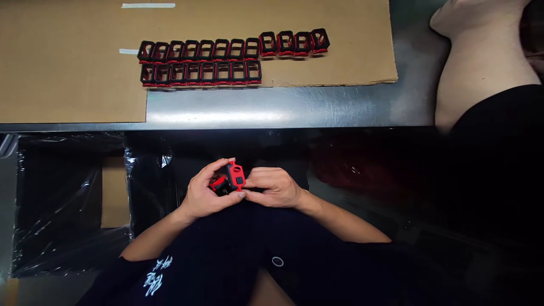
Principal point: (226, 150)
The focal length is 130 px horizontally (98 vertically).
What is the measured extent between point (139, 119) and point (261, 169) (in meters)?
0.29

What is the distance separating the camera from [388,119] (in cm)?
28.7

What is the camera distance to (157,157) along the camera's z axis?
1.535 feet

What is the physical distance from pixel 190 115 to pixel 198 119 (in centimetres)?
2.4

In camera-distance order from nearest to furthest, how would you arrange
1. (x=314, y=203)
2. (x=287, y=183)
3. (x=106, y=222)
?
(x=287, y=183) → (x=314, y=203) → (x=106, y=222)

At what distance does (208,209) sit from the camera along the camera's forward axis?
0.675ft

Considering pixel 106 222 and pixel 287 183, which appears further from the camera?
pixel 106 222

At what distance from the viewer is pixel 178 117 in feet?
0.97

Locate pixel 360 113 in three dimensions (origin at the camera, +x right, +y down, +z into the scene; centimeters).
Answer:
(28.8, -10.6, 28.9)

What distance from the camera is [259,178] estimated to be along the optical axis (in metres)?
0.21

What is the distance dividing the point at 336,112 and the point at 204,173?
0.32m

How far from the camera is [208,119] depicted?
0.961ft

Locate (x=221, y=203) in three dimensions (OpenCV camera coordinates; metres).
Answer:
(-0.009, 0.108, 0.204)

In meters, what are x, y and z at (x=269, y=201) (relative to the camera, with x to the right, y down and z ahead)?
(0.066, 0.107, 0.212)

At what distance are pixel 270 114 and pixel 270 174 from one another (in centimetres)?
17.4

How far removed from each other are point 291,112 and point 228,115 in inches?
5.37

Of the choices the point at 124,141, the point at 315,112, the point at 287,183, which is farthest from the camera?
the point at 124,141

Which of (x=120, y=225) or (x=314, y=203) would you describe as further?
(x=120, y=225)

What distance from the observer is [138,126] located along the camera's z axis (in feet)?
0.97

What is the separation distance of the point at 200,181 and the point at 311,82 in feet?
1.16

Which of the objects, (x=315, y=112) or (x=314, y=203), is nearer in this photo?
(x=314, y=203)

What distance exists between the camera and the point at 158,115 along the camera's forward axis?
298 millimetres

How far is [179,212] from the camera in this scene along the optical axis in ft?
0.77
